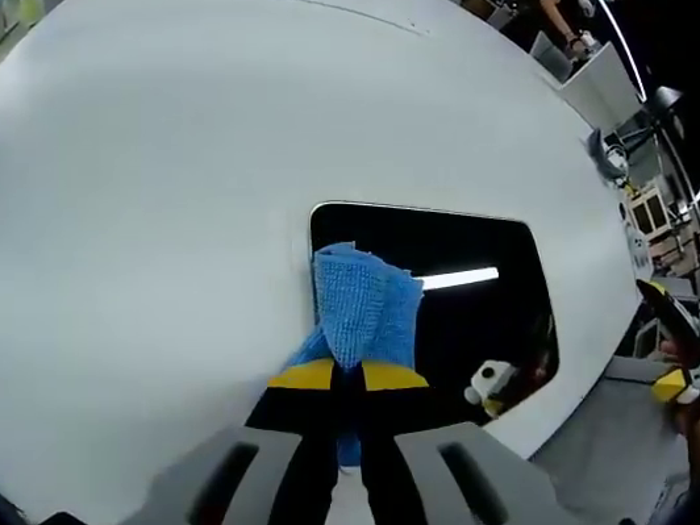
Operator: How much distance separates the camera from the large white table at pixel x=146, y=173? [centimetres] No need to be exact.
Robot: 13 centimetres
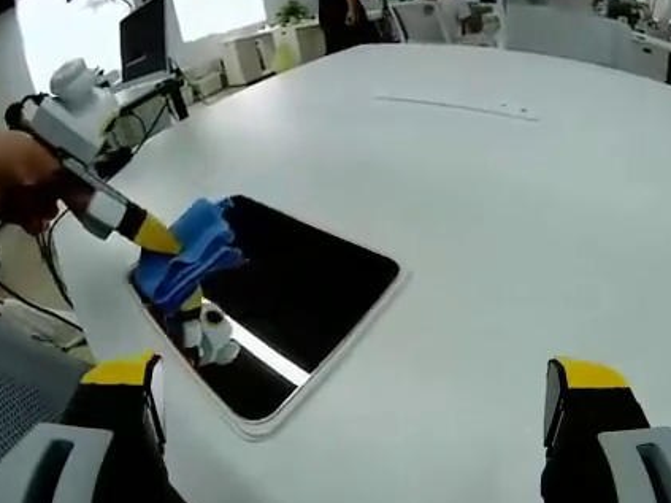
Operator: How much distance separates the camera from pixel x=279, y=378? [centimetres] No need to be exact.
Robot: 20 centimetres
